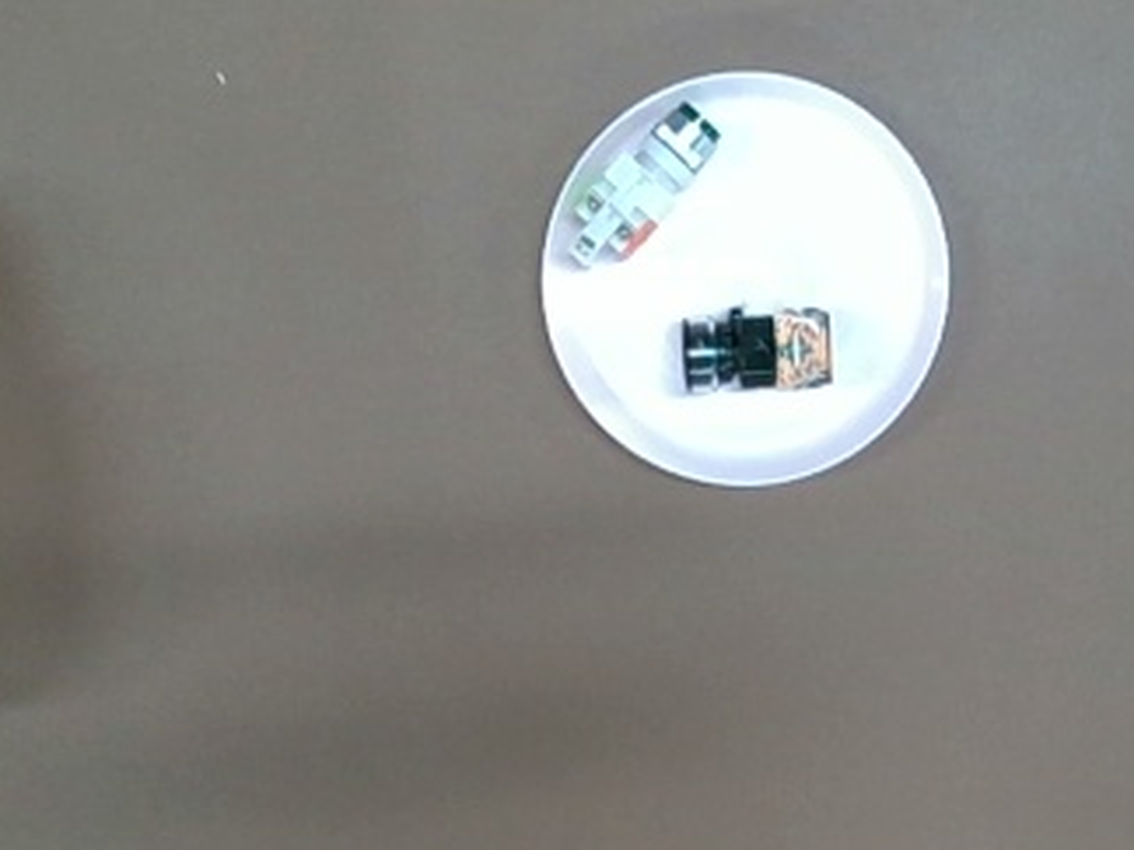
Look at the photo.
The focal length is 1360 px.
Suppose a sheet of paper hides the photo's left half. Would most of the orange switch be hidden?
No.

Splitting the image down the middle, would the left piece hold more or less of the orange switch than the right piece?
Less.

